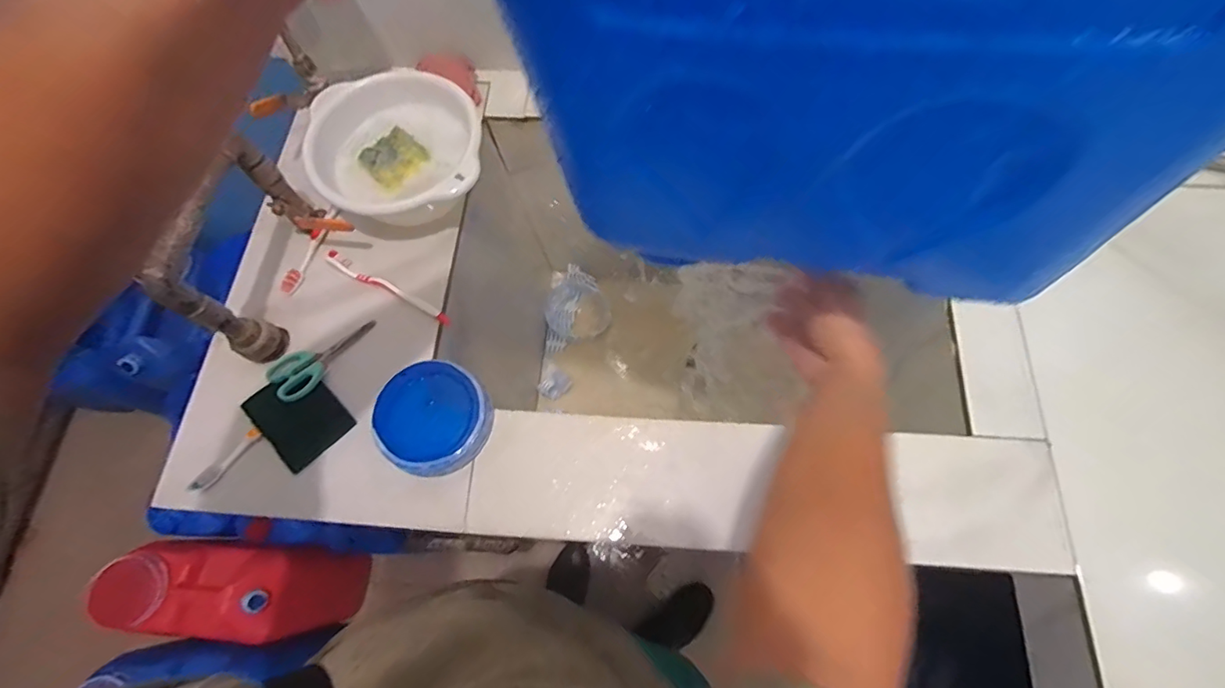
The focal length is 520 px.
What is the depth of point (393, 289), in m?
0.610
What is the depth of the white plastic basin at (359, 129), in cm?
64.0
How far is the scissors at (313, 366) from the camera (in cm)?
59.1
